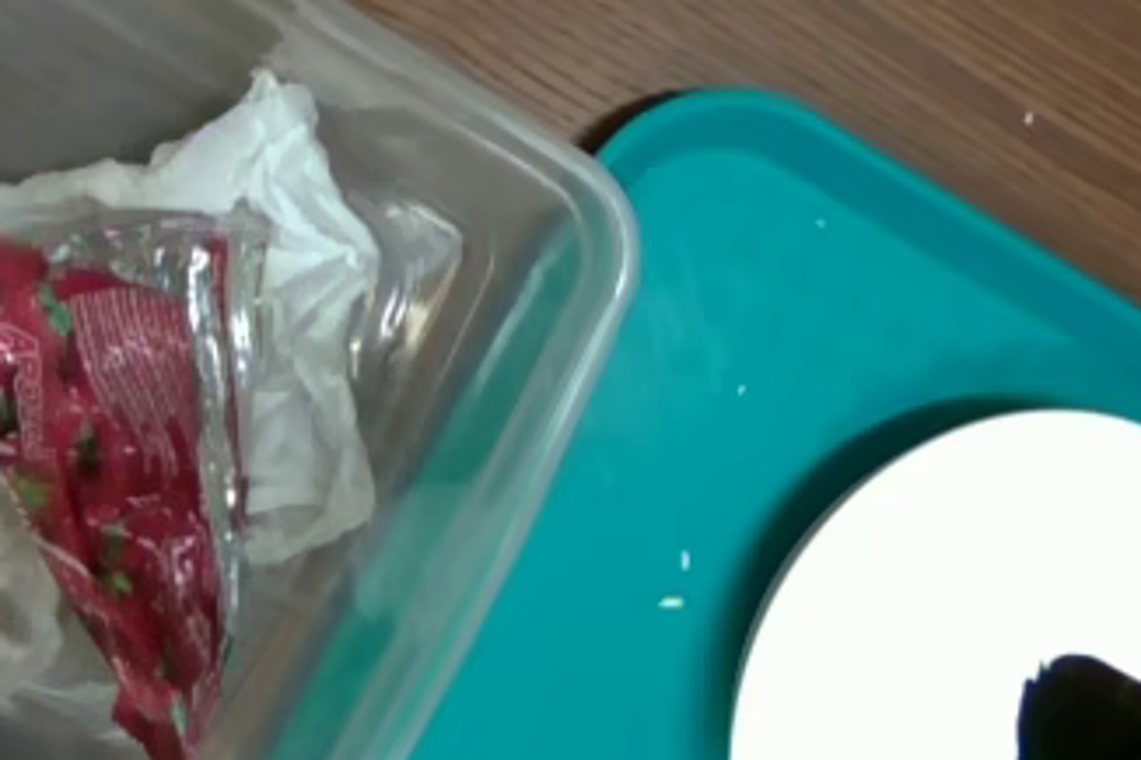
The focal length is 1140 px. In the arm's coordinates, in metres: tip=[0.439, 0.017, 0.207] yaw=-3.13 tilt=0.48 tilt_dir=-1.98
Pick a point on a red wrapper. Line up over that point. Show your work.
Red wrapper: pixel (103, 323)
Going straight down, the gripper lands at: (325, 422)
Gap right in the picture ≈ -0.048 m
Gap up in the picture ≈ 0.025 m
Picture right, in the arm's axes = (cos(yaw), sin(yaw)) = (cos(-3.13), sin(-3.13)) = (-1.000, -0.012)
Picture up, in the arm's axes = (-sin(yaw), cos(yaw)) = (0.012, -1.000)
Move = gap right × picture right + gap up × picture up = -0.048 × (-1.000, -0.012) + 0.025 × (0.012, -1.000) = (0.048, -0.024) m
Target = tip + move = (0.439, 0.017) + (0.048, -0.024) = (0.487, -0.007) m
Distance to move = √(0.048² + (-0.024)²) = 0.054 m
Lined up already (within 0.02 m)? 0.054 ≥ 0.02, so no
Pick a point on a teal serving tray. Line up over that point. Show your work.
Teal serving tray: pixel (848, 316)
Going straight down, the gripper lands at: (325, 422)
Gap right in the picture ≈ 0.152 m
Gap up in the picture ≈ 0.024 m
Picture right, in the arm's axes = (cos(yaw), sin(yaw)) = (cos(-3.13), sin(-3.13)) = (-1.000, -0.012)
Picture up, in the arm's axes = (-sin(yaw), cos(yaw)) = (0.012, -1.000)
Move = gap right × picture right + gap up × picture up = 0.152 × (-1.000, -0.012) + 0.024 × (0.012, -1.000) = (-0.152, -0.026) m
Target = tip + move = (0.439, 0.017) + (-0.152, -0.026) = (0.287, -0.009) m
Distance to move = √((-0.152)² + (-0.026)²) = 0.154 m
Lined up already (within 0.02 m)? 0.154 ≥ 0.02, so no
